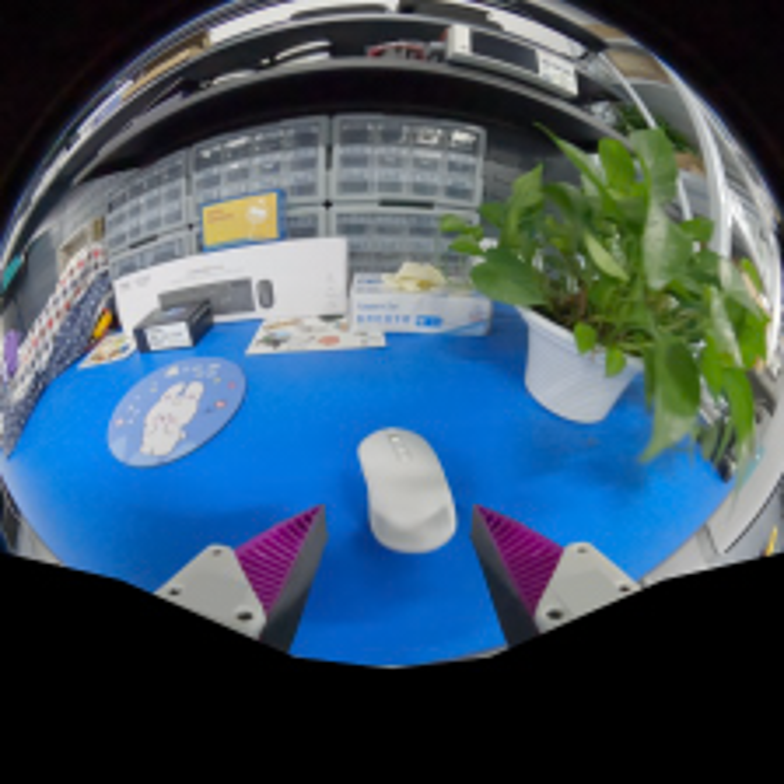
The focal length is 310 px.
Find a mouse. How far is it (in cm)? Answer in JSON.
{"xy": [411, 495], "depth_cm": 21.0}
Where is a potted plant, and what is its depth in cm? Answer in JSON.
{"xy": [607, 285], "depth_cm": 20.7}
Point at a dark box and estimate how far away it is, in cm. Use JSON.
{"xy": [183, 323], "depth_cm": 40.1}
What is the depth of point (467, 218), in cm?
50.1
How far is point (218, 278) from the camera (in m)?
0.453
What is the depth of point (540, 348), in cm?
30.7
